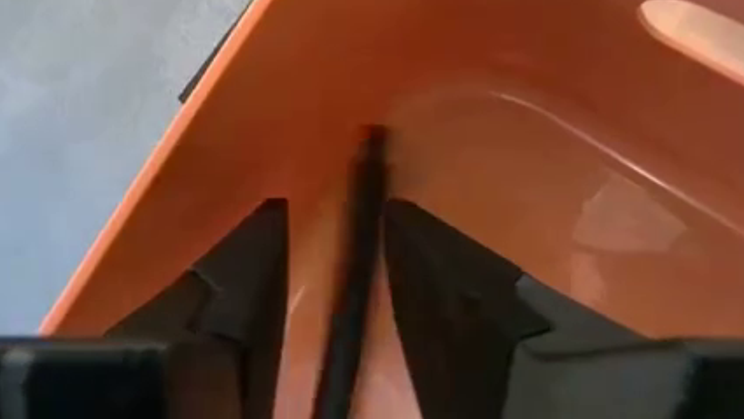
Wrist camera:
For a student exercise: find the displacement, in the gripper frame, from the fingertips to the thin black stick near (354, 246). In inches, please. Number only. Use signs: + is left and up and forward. [-0.2, -0.9, +1.2]
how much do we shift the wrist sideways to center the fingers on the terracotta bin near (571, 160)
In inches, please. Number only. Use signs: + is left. -2.3
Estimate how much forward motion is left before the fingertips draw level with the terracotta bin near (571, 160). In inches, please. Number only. 1.3
